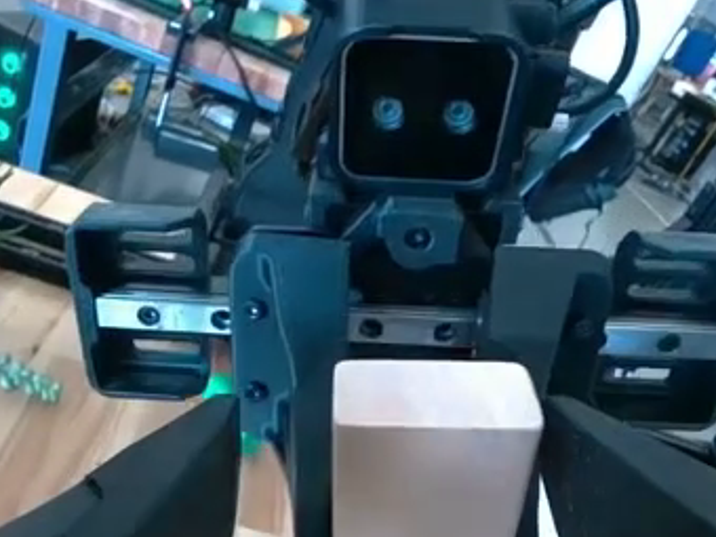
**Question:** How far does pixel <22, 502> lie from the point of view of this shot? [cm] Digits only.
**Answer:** 40.6

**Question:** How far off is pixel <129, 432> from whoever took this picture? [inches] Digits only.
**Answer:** 19.3

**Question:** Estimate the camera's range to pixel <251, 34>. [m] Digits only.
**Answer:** 1.735

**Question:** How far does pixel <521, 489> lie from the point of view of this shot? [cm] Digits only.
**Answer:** 10.3

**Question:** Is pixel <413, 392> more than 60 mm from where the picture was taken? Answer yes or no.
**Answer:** yes

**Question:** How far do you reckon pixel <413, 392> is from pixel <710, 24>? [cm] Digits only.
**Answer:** 572.1

